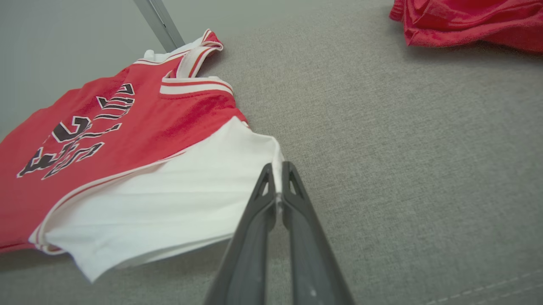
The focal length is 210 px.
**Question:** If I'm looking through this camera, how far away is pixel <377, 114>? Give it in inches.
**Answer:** 6.6 in.

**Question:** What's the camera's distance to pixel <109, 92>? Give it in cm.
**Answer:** 29.4 cm.

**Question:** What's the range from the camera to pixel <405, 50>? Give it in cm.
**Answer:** 20.7 cm.

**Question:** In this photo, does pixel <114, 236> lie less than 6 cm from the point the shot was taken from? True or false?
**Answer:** False.

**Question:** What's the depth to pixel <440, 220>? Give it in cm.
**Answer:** 11.4 cm.

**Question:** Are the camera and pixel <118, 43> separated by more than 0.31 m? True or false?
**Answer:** True.

